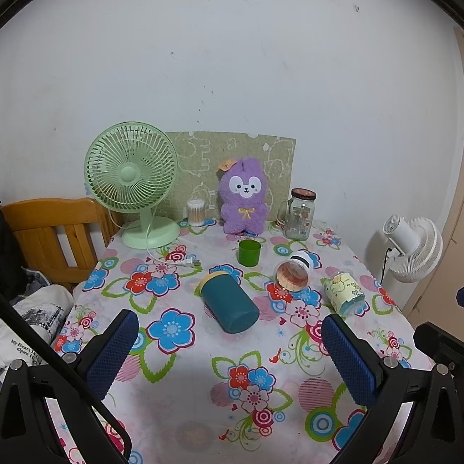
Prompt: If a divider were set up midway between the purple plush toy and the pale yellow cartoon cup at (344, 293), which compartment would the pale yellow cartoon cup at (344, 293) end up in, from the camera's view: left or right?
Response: Right.

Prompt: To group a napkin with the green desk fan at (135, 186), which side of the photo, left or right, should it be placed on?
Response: Left.

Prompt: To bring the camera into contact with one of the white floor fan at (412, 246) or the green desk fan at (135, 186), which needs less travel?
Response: The green desk fan.

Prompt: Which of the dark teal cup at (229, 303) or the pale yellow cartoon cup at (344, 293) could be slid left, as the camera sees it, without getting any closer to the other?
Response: The dark teal cup.

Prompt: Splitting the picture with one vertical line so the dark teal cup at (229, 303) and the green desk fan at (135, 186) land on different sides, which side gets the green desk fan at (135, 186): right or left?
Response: Left.

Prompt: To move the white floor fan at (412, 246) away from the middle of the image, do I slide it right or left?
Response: Right.

